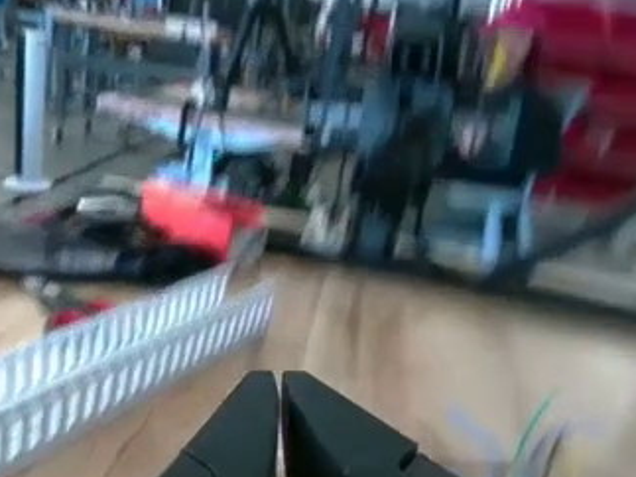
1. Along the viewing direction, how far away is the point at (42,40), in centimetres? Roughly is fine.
~369 centimetres
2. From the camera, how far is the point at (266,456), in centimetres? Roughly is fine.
~7 centimetres
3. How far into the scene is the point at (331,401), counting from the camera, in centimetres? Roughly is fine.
~9 centimetres
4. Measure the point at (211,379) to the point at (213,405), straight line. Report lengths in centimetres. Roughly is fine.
~3 centimetres
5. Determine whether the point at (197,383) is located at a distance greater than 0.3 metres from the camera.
Yep
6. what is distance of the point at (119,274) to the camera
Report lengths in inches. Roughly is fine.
~24 inches
